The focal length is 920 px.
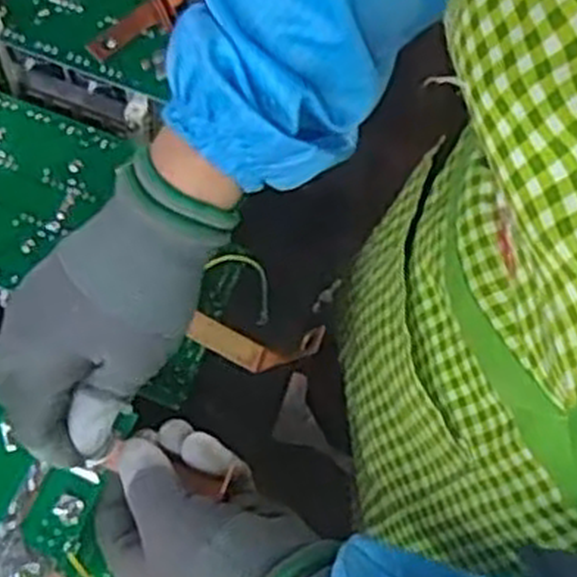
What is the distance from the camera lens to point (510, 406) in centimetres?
39.8

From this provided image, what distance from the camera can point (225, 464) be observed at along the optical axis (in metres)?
0.458

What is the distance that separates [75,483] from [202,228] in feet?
0.492

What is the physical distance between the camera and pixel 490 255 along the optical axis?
0.375 meters

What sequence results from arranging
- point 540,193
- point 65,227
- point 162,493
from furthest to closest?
point 65,227, point 162,493, point 540,193

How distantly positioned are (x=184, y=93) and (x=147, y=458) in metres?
0.173

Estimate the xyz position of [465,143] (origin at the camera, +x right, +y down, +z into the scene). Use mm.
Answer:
(87, -72, 455)

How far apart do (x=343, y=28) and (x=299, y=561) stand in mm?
221

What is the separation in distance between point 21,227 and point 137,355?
0.136 metres

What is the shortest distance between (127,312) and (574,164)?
22.9cm

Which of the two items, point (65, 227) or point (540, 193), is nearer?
point (540, 193)

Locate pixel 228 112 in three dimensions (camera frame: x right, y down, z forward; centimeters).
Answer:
(-2.4, -7.2, 37.0)

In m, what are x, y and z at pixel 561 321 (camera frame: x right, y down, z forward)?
(0.072, 0.008, 0.249)

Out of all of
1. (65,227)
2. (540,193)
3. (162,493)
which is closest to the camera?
(540,193)

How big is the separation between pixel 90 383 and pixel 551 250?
0.817ft

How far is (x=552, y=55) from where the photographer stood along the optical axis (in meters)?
0.224

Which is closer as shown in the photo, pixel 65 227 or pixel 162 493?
pixel 162 493

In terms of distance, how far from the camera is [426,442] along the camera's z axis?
46.7 cm

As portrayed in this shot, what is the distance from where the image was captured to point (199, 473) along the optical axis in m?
0.459

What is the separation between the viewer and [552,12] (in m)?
0.222

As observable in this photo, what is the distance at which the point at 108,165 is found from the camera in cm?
52.3

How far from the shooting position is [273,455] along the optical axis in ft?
4.124
